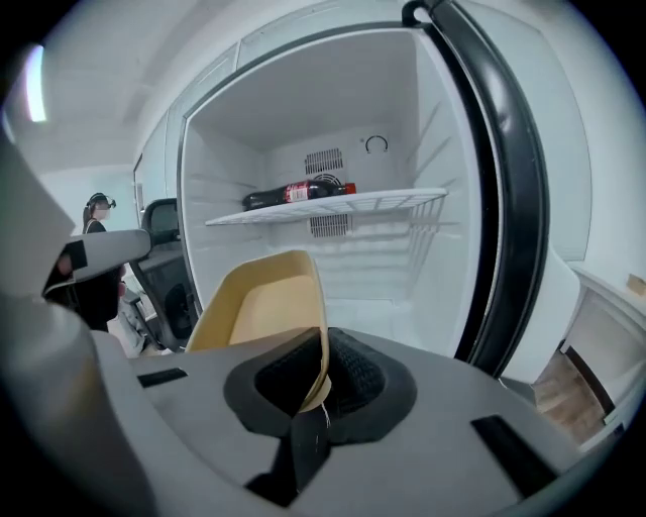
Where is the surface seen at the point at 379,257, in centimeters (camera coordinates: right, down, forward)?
(12.4, 0.6, 32.3)

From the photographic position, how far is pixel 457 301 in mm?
116

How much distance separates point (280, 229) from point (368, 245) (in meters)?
0.225

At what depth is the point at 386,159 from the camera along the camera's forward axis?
10.84 inches

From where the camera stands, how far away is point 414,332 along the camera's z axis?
22.5 cm

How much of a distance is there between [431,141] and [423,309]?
232mm

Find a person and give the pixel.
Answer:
(98, 298)

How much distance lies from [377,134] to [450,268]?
11.98 inches

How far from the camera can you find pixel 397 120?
0.730 ft

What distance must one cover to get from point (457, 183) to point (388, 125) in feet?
0.814

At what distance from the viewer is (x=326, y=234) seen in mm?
351

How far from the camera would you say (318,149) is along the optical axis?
1.025 ft

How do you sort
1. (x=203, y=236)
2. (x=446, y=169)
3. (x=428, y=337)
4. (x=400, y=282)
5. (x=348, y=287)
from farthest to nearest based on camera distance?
1. (x=348, y=287)
2. (x=400, y=282)
3. (x=203, y=236)
4. (x=428, y=337)
5. (x=446, y=169)

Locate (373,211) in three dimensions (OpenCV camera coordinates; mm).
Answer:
(106, -90, 297)

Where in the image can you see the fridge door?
(505, 192)

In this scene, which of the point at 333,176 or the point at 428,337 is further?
the point at 333,176

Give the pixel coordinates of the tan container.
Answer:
(265,304)

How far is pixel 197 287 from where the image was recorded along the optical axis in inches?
8.69

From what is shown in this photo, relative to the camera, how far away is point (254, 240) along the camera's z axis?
0.358 meters

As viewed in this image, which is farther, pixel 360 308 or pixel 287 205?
pixel 360 308
